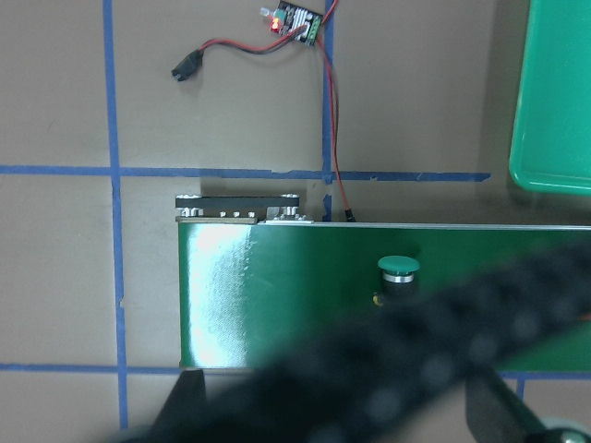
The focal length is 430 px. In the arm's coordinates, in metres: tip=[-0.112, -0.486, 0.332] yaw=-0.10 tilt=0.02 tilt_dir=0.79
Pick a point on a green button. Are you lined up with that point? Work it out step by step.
Green button: pixel (394, 265)
Where the gripper would land: (331, 376)
Error right in the image ≈ 0.080 m
Error up in the image ≈ -0.009 m (as if seen from straight overhead; perspective puts the point's pixel above the landing spot)
Image right, in the arm's axes = (cos(yaw), sin(yaw)) = (cos(-0.10), sin(-0.10)) = (0.995, -0.100)
Image up, in the arm's axes = (-sin(yaw), cos(yaw)) = (0.100, 0.995)
Move = error right × image right + error up × image up = 0.080 × (0.995, -0.100) + (-0.009) × (0.100, 0.995) = (0.079, -0.017) m
New position = tip + move = (-0.112, -0.486) + (0.079, -0.017) = (-0.033, -0.503) m
Length of the move = √(0.079² + (-0.017)²) = 0.081 m
Lined up (within 0.02 m)? 0.081 ≥ 0.02, so no
